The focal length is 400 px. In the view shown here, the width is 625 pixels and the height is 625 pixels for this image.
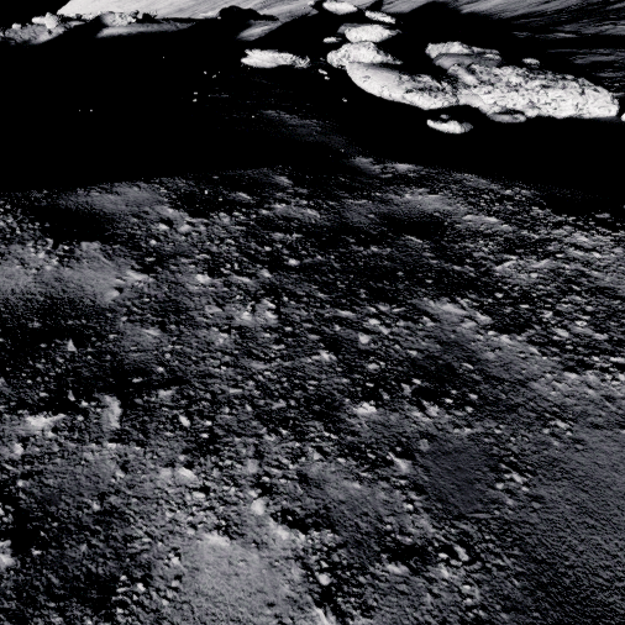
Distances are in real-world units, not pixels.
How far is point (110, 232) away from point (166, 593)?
7.22 feet

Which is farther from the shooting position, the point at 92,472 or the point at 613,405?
the point at 613,405

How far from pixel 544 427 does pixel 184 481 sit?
1.58 meters

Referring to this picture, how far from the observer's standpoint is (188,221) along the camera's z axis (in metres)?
2.88

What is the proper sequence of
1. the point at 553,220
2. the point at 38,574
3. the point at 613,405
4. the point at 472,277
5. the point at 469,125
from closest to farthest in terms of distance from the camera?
the point at 38,574
the point at 613,405
the point at 472,277
the point at 553,220
the point at 469,125

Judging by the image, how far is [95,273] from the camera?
8.06 feet

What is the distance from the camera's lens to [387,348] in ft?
6.93

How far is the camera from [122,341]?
2101mm

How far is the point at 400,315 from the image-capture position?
2287 millimetres

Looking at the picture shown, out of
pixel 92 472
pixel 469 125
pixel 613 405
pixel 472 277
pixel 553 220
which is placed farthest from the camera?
pixel 469 125

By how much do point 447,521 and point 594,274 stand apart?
1961 millimetres

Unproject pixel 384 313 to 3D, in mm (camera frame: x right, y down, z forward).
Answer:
(425, -6, 2298)

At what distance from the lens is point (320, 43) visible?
416 inches

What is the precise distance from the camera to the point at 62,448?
1709 millimetres

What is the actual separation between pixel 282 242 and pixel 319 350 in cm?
97

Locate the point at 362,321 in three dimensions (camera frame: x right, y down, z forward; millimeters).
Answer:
(287, 43, 2244)

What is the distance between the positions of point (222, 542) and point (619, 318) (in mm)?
2400

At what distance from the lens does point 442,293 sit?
2.43 m

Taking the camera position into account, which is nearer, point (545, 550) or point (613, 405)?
point (545, 550)

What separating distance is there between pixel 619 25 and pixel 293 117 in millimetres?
12574

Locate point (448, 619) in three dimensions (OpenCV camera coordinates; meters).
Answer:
(0.45, 0.99, 1.36)

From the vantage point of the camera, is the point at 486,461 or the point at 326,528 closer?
the point at 326,528

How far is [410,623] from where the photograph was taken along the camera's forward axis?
1350 mm
